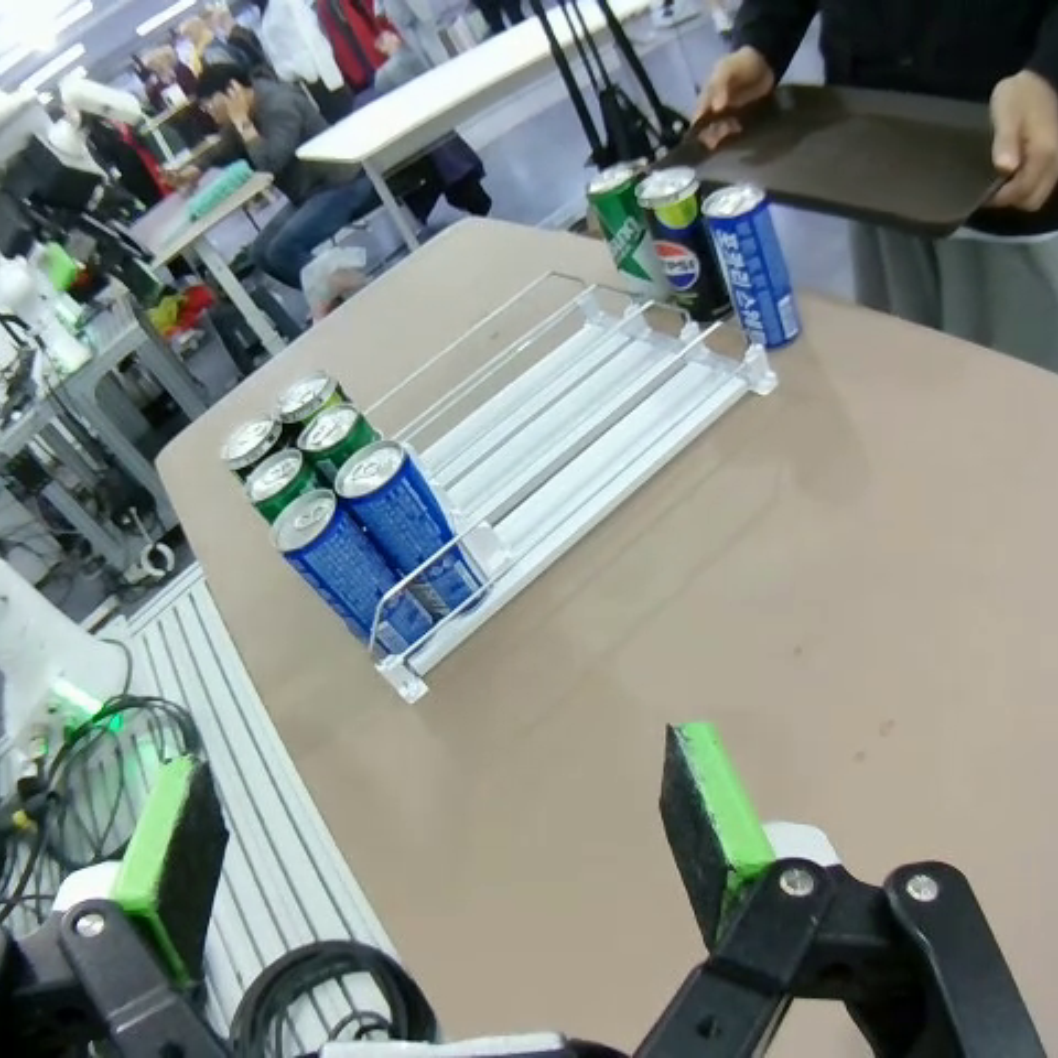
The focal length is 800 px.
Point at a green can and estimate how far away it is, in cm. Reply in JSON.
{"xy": [336, 430], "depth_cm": 56.6}
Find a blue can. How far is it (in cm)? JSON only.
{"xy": [380, 483], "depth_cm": 49.2}
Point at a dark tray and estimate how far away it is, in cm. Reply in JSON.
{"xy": [895, 159], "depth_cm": 58.9}
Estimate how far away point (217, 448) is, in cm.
98.9
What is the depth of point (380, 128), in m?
1.986
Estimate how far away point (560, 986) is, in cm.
37.5
